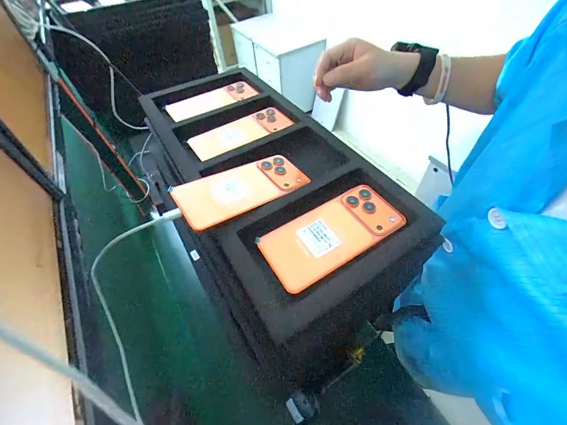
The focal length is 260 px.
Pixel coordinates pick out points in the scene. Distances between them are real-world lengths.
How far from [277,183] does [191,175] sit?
0.407ft

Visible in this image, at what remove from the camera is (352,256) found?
0.900ft

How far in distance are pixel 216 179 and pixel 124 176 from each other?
1.954 ft

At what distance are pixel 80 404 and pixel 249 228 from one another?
0.630 feet

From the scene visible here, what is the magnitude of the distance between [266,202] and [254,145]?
0.12 metres

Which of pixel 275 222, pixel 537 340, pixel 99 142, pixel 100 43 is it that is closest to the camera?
pixel 537 340

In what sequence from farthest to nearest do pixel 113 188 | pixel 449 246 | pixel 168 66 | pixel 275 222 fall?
pixel 168 66, pixel 113 188, pixel 449 246, pixel 275 222

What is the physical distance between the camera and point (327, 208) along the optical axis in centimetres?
31.6

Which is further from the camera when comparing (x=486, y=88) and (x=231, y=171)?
(x=486, y=88)

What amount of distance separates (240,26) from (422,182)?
1.93 m

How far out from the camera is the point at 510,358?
217 millimetres

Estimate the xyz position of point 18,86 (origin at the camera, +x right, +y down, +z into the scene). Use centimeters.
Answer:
(-77.0, -36.5, 75.2)

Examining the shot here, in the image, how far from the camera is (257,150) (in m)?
0.38

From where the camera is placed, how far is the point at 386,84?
1.310 feet

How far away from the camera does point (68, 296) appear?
22.6cm

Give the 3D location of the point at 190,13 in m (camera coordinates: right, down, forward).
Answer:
(-0.348, -0.747, 0.972)

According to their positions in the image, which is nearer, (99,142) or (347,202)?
(347,202)

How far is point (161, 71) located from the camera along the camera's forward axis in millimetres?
1059

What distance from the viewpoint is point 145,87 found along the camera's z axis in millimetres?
1087

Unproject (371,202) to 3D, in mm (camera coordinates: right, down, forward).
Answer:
(108, -13, 318)

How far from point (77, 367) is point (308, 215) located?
0.804 feet

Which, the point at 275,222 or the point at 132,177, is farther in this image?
the point at 132,177

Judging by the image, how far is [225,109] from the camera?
442mm
